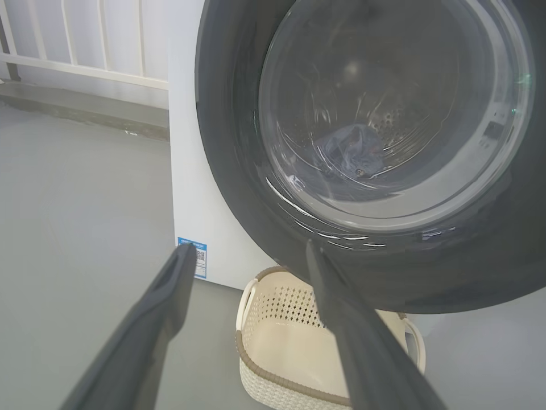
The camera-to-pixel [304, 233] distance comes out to 47.3 centimeters.
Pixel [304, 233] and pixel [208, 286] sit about 31.5 centimeters from each other.
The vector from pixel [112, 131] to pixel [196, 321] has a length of 115.5 centimeters.
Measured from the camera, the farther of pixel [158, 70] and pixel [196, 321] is pixel [158, 70].
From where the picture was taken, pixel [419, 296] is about 43.5 centimeters away.
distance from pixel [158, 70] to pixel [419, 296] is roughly 136.1 centimeters
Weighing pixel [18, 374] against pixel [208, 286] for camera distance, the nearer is pixel [18, 374].
